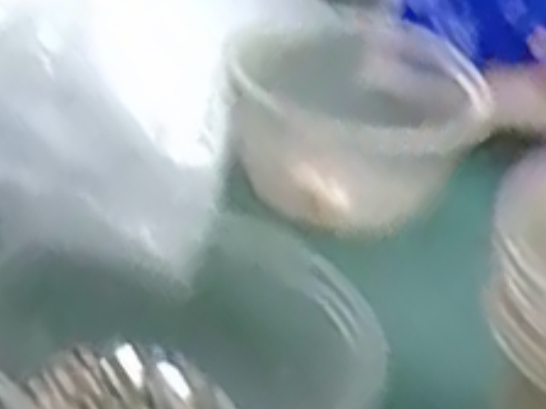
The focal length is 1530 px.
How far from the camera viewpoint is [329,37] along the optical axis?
2.434 ft

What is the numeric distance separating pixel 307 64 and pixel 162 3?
75 mm

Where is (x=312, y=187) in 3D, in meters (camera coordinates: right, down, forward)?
(0.017, -0.007, 0.667)

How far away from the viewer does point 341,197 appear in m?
0.67

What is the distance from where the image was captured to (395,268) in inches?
26.77

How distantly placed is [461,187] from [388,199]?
3.3 cm

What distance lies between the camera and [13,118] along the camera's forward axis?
2.139ft

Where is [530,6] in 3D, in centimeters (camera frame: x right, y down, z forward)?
(12.6, -9.8, 76.2)

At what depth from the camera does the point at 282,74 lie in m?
0.73

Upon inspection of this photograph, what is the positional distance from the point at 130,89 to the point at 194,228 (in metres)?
0.12

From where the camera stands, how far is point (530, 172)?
1.766 ft

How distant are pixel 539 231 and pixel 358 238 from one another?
14.5cm

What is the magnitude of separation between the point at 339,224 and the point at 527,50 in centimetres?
14.9

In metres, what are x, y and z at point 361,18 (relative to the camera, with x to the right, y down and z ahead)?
(0.043, -0.091, 0.753)

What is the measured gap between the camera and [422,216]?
66.9cm

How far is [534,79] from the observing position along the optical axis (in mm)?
754

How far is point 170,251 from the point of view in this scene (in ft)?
1.99

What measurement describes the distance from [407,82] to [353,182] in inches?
4.64
